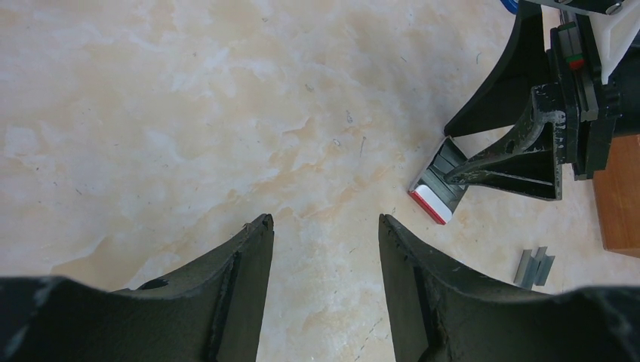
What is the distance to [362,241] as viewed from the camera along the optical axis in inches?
9.22

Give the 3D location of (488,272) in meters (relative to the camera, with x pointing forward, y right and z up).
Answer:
(0.275, 0.139, -0.078)

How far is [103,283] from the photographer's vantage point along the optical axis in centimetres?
16.8

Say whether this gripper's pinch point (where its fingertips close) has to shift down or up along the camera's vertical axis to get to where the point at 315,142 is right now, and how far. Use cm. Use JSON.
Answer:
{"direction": "up", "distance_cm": 4.7}

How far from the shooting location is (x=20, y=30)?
18.2cm

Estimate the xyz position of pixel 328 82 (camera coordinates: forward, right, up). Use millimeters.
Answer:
(257, 3, 78)

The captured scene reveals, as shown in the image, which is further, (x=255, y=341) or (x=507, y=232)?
(x=507, y=232)

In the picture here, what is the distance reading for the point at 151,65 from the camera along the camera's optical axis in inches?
8.10

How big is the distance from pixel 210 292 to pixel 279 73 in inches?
7.97

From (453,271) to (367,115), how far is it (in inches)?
7.75

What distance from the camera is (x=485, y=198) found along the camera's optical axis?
0.968 feet

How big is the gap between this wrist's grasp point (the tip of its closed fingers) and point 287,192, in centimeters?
7.7

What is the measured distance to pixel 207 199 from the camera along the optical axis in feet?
0.654

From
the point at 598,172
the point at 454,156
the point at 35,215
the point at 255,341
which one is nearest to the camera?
the point at 255,341

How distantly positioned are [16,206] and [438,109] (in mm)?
305

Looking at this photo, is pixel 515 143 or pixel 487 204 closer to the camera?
pixel 515 143

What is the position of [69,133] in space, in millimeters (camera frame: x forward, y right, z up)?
(179, -142, 27)

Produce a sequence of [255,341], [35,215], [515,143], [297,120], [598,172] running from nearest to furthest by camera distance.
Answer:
1. [255,341]
2. [35,215]
3. [515,143]
4. [297,120]
5. [598,172]

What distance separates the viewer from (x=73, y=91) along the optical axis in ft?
0.605

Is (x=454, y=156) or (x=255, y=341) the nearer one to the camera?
(x=255, y=341)

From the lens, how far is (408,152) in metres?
0.272

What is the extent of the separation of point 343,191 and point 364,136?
2.02 inches

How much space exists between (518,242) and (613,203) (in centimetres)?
14.7

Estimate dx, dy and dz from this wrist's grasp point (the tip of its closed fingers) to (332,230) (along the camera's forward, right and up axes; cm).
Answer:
(7.8, 0.5, -1.5)

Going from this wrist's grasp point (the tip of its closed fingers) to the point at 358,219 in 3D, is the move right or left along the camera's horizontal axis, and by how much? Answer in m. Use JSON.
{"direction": "right", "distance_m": 0.024}

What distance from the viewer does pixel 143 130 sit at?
0.194m

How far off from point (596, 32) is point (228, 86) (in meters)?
0.209
